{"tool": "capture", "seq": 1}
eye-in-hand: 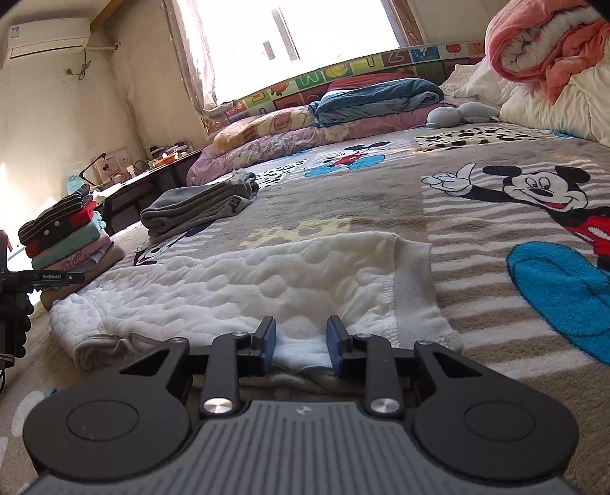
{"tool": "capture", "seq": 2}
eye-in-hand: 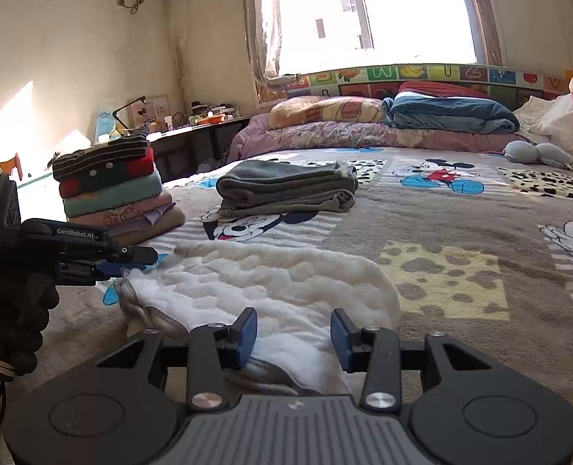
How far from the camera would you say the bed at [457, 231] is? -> roughly 346 mm
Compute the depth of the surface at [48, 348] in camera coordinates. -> roughly 228 mm
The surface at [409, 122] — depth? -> roughly 1065 mm
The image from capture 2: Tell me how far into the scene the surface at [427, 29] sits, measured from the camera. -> roughly 1289 mm
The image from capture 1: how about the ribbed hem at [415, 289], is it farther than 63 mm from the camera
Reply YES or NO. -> YES
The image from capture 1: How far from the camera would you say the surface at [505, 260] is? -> roughly 158 mm
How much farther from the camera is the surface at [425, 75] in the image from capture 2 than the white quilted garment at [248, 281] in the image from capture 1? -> 1114 mm
